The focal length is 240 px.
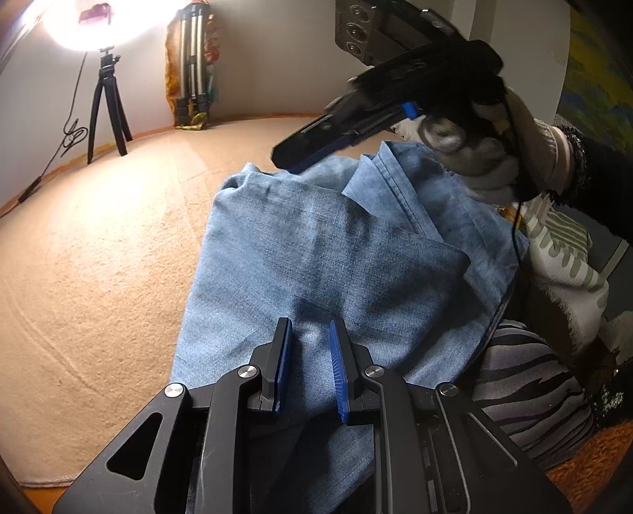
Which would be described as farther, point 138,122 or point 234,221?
point 138,122

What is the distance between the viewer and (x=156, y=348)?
0.113m

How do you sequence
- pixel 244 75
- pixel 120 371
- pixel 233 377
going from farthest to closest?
pixel 244 75, pixel 120 371, pixel 233 377

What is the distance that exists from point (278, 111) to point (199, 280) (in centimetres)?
63.7

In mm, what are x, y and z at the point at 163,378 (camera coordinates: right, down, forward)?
(-82, 63, 104)

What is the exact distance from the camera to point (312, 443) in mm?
87

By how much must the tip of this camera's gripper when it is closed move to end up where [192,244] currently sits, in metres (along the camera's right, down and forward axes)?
(-0.093, -0.049, 0.042)

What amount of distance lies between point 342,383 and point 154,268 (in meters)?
0.150

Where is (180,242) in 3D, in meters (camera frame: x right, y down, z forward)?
(-0.104, -0.016, 0.171)

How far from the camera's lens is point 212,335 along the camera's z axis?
0.111 metres

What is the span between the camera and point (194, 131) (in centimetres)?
37.9

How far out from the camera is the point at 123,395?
88 mm

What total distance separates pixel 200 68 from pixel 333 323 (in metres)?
0.523

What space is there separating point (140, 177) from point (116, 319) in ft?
0.669

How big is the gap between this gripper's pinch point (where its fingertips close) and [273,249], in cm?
4.7

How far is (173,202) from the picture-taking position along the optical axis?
0.667ft

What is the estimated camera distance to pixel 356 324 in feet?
0.384

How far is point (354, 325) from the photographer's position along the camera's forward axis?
0.117 metres

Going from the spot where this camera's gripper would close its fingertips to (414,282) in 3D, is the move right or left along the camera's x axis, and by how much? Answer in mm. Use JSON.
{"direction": "right", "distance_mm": 56}

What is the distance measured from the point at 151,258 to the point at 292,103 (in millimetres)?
644

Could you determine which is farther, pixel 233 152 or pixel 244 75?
pixel 244 75

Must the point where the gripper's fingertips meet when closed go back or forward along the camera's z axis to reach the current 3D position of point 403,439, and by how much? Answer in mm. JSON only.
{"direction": "back", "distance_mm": 85}

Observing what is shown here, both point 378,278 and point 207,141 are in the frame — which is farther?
point 207,141

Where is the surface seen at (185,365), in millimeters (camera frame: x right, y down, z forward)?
(-61, 49, 97)

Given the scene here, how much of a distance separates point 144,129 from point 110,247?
16.03 inches

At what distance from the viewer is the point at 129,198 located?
0.659ft

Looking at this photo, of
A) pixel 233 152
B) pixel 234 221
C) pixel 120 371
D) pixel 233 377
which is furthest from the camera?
pixel 233 152
